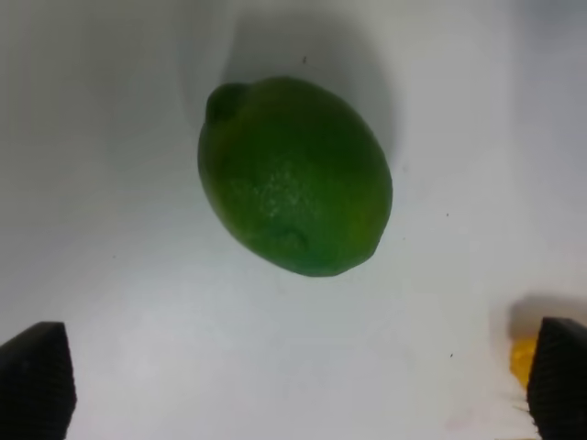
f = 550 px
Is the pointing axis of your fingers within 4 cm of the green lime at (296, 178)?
yes

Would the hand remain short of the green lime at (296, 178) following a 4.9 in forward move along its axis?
no

